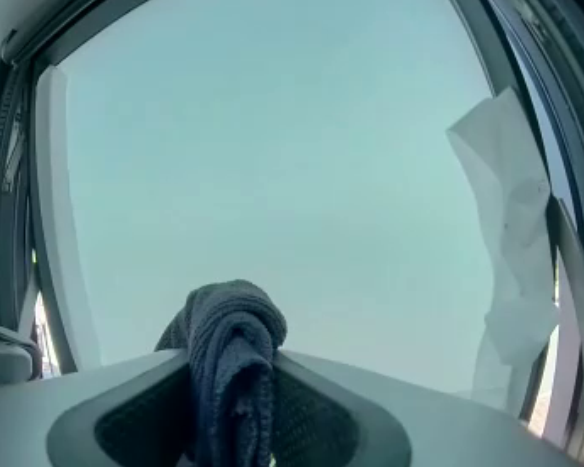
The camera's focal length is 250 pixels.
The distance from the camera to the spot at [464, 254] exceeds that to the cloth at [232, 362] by 20.5cm.
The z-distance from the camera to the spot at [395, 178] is 29.2cm.
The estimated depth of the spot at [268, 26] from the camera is 30.2cm.
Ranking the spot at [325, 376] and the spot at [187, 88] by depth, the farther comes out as the spot at [187, 88].
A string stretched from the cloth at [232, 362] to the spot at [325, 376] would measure 3.0cm.
